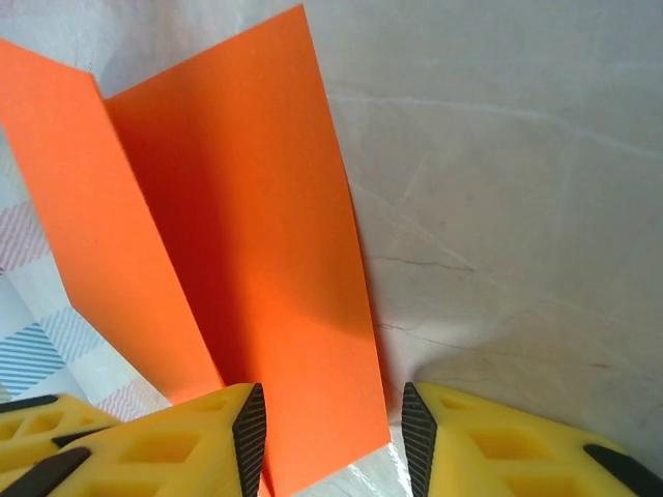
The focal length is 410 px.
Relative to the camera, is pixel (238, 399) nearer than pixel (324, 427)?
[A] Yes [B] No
[A] Yes
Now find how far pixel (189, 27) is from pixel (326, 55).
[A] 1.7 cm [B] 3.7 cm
[B] 3.7 cm
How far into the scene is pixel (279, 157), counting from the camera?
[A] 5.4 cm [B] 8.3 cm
[B] 8.3 cm
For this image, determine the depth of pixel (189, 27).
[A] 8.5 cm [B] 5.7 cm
[A] 8.5 cm
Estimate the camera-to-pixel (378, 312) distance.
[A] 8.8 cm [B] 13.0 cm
[A] 8.8 cm
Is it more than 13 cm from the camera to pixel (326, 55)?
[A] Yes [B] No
[B] No
